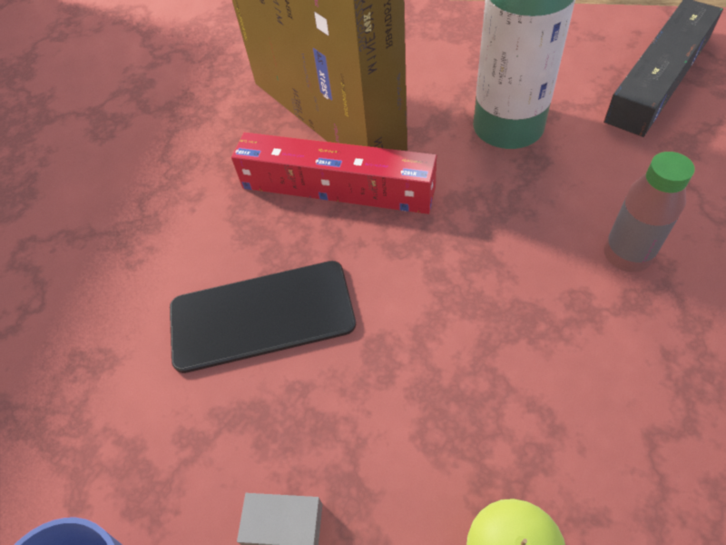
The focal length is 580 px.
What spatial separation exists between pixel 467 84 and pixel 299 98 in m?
0.20

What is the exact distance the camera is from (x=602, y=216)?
0.54 metres

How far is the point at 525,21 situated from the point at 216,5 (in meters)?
0.49

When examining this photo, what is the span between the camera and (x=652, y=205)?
44.2 cm

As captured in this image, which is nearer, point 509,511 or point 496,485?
point 509,511

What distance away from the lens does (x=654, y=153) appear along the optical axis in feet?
1.91

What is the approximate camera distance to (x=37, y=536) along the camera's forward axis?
33.2cm

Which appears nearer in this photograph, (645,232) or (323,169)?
(645,232)

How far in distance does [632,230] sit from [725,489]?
0.20 meters

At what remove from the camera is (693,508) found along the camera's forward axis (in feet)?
1.31

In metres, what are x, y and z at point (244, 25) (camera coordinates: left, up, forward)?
(0.127, 0.265, 0.620)

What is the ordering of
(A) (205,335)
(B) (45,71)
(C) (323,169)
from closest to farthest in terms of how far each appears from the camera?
(A) (205,335), (C) (323,169), (B) (45,71)

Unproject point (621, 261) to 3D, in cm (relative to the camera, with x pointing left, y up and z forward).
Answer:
(-22.5, 1.0, 50.2)

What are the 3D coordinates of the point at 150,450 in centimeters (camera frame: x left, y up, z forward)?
(16.7, -13.9, 45.3)

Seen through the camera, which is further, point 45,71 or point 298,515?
point 45,71

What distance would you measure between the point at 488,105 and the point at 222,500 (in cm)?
43.0

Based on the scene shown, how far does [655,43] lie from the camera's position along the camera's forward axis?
62.0 centimetres

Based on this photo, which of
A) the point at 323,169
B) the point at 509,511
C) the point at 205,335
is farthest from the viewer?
the point at 323,169

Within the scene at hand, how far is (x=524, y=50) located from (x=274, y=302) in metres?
0.31

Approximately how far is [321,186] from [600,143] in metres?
0.29

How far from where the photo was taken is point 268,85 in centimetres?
66.8

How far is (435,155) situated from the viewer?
542 mm

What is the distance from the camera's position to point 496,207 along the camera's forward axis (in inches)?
22.06
